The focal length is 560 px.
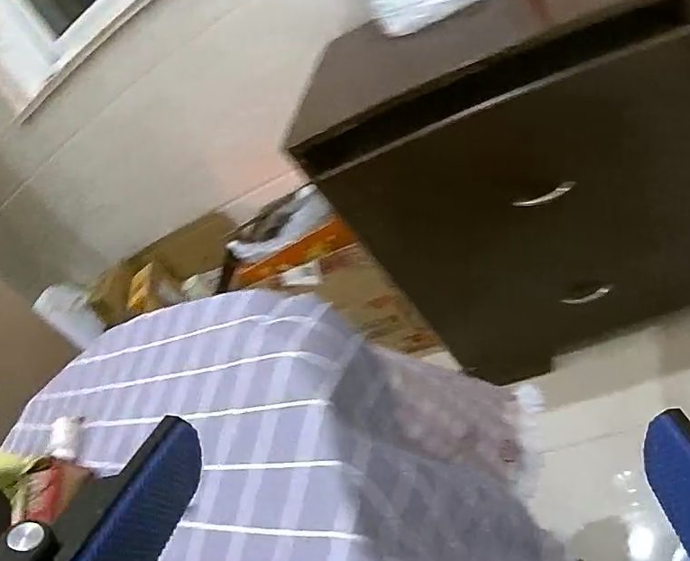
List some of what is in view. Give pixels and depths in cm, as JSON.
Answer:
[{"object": "trash", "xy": [32, 471], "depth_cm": 31.4}]

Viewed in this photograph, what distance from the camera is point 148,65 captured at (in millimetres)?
1156

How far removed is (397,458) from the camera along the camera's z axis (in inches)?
12.48

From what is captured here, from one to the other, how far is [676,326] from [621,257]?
24.3 centimetres

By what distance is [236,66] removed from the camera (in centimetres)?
113.7

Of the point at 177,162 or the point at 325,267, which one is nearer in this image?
the point at 325,267

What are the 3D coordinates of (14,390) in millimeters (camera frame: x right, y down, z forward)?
(-772, 256, 1112)

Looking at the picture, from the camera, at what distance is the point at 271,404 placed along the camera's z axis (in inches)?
12.95

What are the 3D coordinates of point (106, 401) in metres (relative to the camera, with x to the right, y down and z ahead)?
(-0.214, 0.107, 0.458)

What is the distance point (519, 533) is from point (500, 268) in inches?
20.46

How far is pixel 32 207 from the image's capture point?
60.53 inches

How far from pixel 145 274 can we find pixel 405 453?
1.324 meters

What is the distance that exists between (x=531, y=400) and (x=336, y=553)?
1.480 ft

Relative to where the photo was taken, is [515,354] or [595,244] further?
[515,354]

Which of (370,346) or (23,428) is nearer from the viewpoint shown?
(370,346)

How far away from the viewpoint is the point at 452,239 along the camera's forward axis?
83.4cm

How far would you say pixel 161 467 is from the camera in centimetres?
10.1

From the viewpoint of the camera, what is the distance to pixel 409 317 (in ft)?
3.867
